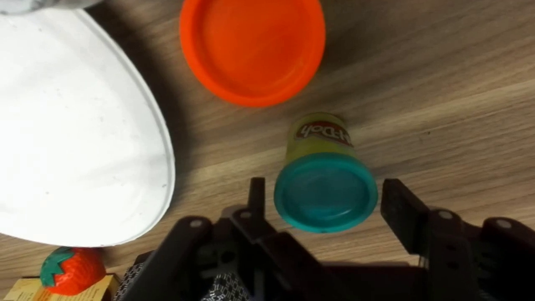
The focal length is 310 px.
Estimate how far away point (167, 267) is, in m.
0.091
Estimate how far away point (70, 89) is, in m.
0.183
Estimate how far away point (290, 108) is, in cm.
18.3
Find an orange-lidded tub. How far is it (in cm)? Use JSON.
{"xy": [252, 50], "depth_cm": 11.2}
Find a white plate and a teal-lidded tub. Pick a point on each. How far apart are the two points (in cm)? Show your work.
White plate: pixel (75, 137), depth ≈ 20.6 cm
Teal-lidded tub: pixel (325, 196), depth ≈ 14.5 cm
Gap in the image plane ≈ 16.0 cm
Depth gap = 20.6 − 14.5 = 6.1 cm
Distance = √(gap in the image plane² + depth gap²) = √(16.0² + 6.1²) = 17.1 cm
